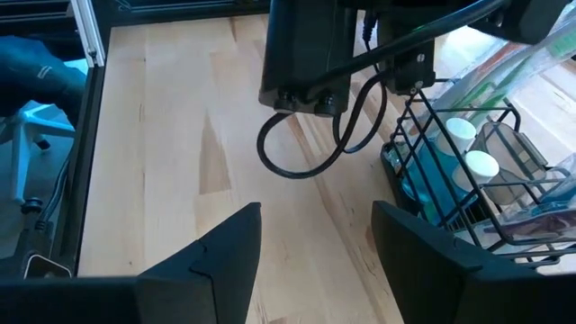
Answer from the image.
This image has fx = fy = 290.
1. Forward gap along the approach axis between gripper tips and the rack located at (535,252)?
Around 0.057 metres forward.
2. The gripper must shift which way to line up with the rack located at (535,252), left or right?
Right!
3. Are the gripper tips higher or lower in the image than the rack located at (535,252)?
The gripper tips are higher in the image.
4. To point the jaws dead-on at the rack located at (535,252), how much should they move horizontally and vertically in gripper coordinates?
You'd move 0.144 metres right and 0.064 metres down.
